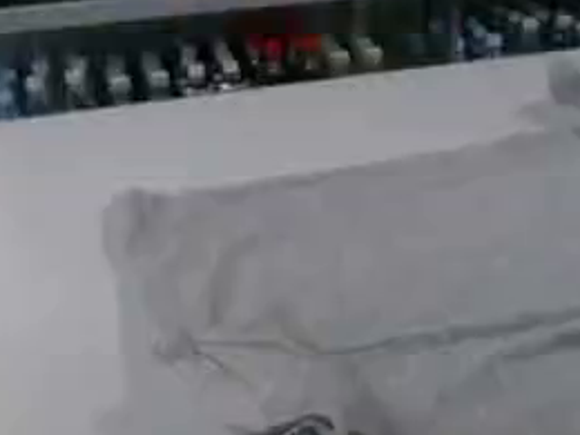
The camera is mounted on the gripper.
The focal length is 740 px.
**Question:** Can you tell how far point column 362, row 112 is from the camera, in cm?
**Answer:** 62.3 cm.

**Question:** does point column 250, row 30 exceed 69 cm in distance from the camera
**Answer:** Yep.

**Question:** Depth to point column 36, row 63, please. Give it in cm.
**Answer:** 146.3 cm.

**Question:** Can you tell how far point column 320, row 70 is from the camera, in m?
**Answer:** 1.496 m.

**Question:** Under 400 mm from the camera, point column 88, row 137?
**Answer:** Nope.

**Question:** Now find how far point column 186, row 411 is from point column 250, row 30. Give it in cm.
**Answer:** 140.3 cm.

